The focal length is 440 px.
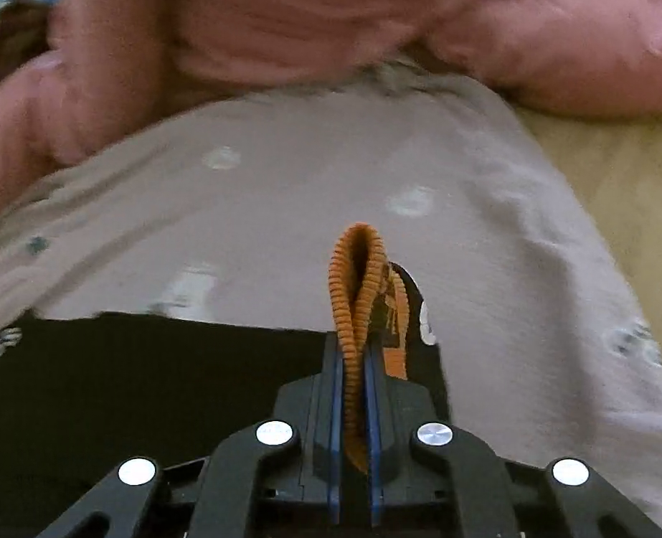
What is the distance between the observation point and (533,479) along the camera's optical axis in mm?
71

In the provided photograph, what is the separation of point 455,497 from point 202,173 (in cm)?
46.5

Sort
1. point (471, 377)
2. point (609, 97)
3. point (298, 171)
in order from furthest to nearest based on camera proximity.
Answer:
point (298, 171)
point (609, 97)
point (471, 377)

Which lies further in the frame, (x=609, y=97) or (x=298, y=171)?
(x=298, y=171)

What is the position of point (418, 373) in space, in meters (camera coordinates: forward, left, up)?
(0.234, -0.047, -0.058)

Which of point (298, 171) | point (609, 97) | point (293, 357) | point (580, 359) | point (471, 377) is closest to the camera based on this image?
point (580, 359)

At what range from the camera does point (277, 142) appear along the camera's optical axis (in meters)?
0.465

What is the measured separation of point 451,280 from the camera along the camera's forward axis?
0.900ft

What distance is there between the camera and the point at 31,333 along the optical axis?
366 millimetres

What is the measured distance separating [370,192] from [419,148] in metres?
0.071

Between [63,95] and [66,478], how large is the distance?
497 millimetres

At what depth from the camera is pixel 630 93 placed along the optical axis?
30.3 cm

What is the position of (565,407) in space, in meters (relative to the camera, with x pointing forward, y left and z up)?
(0.188, -0.114, -0.071)

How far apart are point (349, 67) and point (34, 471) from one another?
52.0cm

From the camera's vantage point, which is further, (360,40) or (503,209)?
(360,40)

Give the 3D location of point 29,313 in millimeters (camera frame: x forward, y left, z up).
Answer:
(391, 325, -53)

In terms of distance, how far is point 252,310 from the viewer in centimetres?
31.6

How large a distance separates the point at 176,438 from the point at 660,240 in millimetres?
344

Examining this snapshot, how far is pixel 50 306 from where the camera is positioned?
392 millimetres

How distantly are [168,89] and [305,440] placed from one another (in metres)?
0.621

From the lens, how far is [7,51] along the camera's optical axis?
516 millimetres

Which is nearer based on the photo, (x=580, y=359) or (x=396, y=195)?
(x=580, y=359)

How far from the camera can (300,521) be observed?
0.069m
